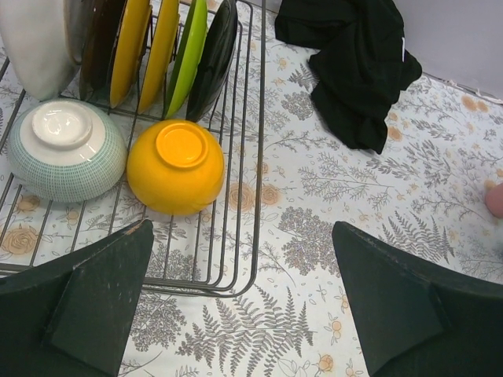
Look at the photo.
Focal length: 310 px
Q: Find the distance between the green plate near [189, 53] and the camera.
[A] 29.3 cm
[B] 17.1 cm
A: A
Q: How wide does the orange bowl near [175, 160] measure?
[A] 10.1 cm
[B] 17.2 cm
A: A
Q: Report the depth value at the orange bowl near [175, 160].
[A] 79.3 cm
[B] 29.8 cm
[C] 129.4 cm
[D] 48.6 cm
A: B
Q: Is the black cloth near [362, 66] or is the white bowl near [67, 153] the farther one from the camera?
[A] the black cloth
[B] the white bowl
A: A
